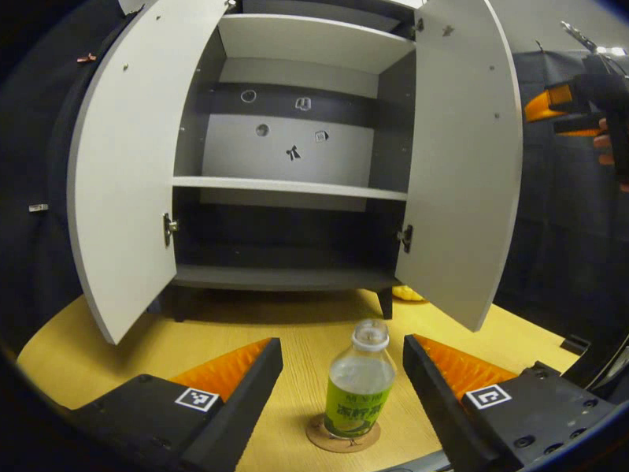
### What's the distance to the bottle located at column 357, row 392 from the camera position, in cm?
Close to 18.2 cm.

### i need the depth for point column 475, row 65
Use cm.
Looks like 25.0 cm.

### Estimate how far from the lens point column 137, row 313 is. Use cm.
25.7 cm from the camera.

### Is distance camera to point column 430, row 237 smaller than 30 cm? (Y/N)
N

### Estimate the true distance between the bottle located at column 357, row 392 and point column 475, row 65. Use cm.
Around 52.2 cm, point to point.

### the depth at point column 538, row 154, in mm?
Depth: 858 mm.

